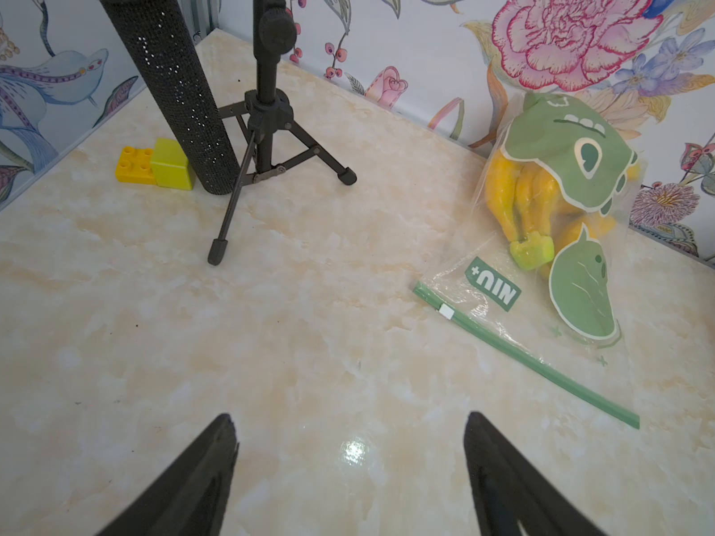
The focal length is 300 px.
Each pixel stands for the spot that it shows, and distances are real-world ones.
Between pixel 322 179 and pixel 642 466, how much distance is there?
41.2cm

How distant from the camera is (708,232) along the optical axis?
0.48 meters

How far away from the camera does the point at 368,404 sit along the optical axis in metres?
0.25

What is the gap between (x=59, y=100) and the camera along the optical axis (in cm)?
29.0

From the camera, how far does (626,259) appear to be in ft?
1.42

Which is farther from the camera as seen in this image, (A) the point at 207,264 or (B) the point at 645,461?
(B) the point at 645,461

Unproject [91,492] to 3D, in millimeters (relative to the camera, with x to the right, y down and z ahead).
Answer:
(-159, 125, 179)

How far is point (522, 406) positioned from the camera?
28.6 centimetres

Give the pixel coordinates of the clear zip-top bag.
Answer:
[576, 296]

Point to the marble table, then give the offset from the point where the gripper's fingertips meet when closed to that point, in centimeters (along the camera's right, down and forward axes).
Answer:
[159,348], offset (-14.4, 0.7, 12.3)

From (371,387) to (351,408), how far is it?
2.3 centimetres

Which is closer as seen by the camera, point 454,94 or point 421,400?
point 421,400

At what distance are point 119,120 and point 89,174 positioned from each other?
0.07 m

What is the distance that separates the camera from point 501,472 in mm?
75

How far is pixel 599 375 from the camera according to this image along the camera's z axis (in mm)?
326

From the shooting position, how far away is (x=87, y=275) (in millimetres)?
226

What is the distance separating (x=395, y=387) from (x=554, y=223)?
0.24 m

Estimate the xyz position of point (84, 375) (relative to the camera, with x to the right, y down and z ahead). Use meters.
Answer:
(-0.184, 0.068, 0.201)

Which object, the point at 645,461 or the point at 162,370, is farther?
the point at 645,461
